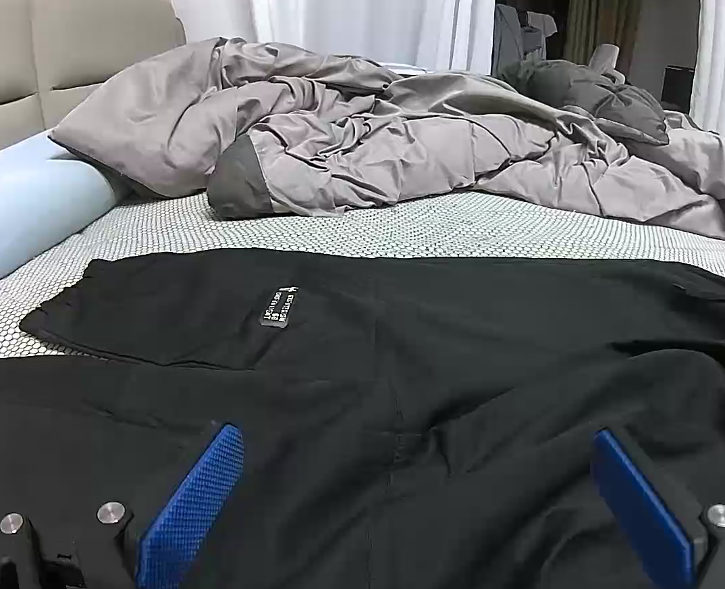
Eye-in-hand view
### Give the pixel coordinates of the patterned mattress.
(360, 225)

### Please report the distance between the lens and the spot at pixel (415, 30). Use cm. Roughly is fine. Write numbers in words.
one hundred eighty-seven centimetres

### What depth does the camera see the spot at pixel (468, 200) at, in cm? Roughly is fine. Write numbers in words.
seventy centimetres

